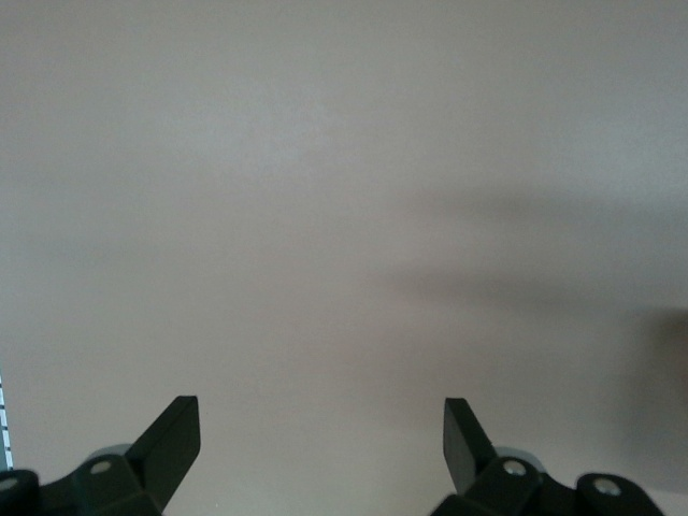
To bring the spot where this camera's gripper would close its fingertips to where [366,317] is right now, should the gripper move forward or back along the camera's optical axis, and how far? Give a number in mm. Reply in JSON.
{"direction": "forward", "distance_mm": 394}

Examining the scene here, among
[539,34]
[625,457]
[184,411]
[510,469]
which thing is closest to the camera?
[510,469]

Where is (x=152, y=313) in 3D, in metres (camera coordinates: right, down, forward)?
(-0.281, 0.073, 0.598)

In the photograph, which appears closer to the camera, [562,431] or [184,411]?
[184,411]

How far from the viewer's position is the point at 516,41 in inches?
18.28

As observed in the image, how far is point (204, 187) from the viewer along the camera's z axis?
547 mm

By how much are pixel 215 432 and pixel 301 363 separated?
0.18 meters

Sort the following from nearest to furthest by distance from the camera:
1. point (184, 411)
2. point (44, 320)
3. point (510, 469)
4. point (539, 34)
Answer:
1. point (510, 469)
2. point (184, 411)
3. point (539, 34)
4. point (44, 320)

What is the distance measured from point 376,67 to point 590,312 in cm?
39.9

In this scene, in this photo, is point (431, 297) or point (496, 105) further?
point (431, 297)

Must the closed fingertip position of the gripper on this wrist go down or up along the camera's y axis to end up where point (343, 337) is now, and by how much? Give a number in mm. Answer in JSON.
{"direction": "down", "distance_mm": 39}

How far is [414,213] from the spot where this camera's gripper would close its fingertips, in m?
0.39

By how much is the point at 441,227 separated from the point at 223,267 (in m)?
0.29

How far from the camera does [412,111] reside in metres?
0.49

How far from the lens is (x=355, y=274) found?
0.55 metres

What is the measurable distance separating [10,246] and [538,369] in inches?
30.02

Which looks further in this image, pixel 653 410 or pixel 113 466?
pixel 653 410

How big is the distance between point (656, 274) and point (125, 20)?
722 millimetres

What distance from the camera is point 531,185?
0.49m

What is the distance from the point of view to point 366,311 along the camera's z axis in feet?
1.82

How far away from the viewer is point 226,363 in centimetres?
60.0

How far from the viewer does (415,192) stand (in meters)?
0.52

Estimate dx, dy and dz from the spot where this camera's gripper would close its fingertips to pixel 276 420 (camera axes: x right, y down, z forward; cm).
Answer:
(-9.3, 17.0, 44.6)

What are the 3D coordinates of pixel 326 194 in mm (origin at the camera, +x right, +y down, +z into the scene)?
(-27, -87, 529)

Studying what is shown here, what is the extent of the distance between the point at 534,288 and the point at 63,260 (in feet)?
2.13

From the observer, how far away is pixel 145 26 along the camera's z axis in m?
0.51

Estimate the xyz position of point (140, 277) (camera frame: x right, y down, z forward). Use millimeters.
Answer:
(-294, 22, 588)
